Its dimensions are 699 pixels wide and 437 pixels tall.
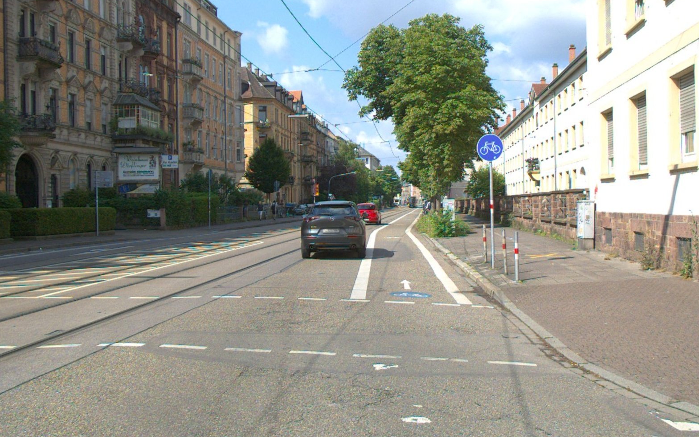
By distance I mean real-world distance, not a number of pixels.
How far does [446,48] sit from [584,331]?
31.0 meters

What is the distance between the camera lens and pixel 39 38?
40.4 metres

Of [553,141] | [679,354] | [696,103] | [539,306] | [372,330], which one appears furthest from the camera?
[553,141]

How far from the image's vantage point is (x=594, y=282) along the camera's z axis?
39.9 ft

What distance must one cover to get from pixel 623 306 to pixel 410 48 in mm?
28798

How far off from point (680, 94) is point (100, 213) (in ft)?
93.7

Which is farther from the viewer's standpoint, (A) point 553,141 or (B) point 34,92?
(A) point 553,141

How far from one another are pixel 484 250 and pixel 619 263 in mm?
5829

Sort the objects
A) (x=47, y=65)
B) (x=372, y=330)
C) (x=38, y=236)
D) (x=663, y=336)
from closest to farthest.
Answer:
1. (x=663, y=336)
2. (x=372, y=330)
3. (x=38, y=236)
4. (x=47, y=65)

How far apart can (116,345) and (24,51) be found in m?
35.1

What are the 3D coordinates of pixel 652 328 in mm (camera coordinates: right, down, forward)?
(3568, 1236, 8439)

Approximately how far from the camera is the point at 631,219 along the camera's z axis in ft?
52.5

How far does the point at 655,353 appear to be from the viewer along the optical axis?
7316 millimetres

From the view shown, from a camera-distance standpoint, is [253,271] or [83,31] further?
[83,31]

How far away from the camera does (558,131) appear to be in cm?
5716

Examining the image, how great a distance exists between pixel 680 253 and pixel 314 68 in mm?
14391

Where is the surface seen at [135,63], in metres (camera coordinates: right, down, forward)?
(-15.82, -10.90, 53.24)

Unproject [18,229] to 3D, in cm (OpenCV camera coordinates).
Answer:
(-1370, 42, 3009)

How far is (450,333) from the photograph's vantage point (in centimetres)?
856

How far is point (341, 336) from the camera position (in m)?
8.29

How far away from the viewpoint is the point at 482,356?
24.4ft

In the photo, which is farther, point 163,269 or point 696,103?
point 163,269

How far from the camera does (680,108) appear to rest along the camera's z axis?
13075 millimetres
